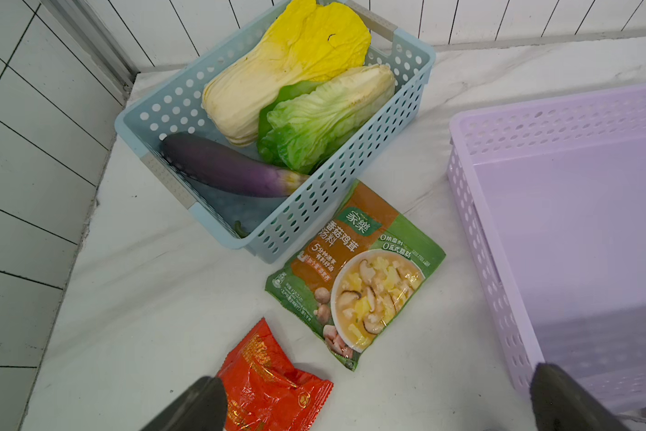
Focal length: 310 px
Measured against the claw, the red packet at (273, 397) lies left.
Relative to the jaws, the side-to-side position of the green soup packet at (358, 274) is 0.3 cm left.
